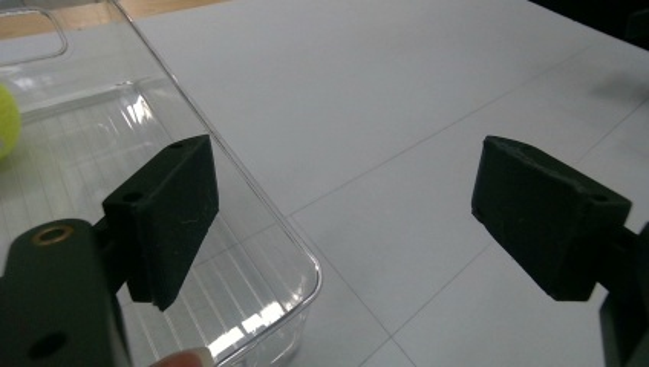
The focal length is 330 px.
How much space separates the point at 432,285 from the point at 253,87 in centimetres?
21.2

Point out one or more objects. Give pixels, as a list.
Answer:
- tray (253,190)
- ball (8,124)

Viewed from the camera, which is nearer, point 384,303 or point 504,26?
point 384,303

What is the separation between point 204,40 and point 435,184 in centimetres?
26.4

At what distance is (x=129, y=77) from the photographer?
0.917 ft

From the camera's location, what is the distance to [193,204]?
0.280 ft

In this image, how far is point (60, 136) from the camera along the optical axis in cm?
22.6

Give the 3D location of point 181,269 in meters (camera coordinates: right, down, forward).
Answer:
(-0.034, 0.021, 0.079)

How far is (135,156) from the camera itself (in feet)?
0.725

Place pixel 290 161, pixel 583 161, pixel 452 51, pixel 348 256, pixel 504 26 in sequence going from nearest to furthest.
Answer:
pixel 348 256 → pixel 290 161 → pixel 583 161 → pixel 452 51 → pixel 504 26

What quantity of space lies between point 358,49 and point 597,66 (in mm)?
312

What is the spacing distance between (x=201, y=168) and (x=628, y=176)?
34.6 centimetres

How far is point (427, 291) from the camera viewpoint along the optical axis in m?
0.186

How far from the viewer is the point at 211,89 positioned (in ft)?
0.919

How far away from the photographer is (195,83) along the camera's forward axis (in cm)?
28.3

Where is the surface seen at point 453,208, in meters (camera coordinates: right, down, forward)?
(0.091, 0.018, 0.229)

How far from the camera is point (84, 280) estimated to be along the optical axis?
55mm

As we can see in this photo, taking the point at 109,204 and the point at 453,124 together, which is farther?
the point at 453,124
